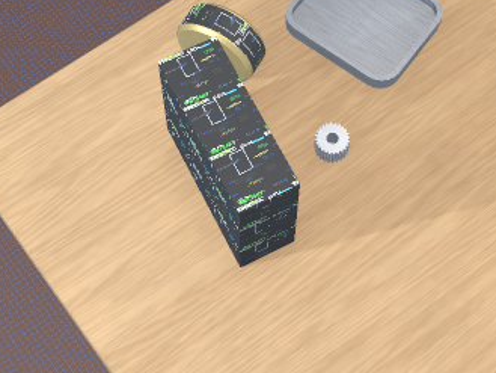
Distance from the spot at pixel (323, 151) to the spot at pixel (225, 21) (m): 0.154
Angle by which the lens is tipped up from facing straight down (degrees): 23
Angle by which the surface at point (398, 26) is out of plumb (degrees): 90
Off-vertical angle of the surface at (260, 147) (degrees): 90
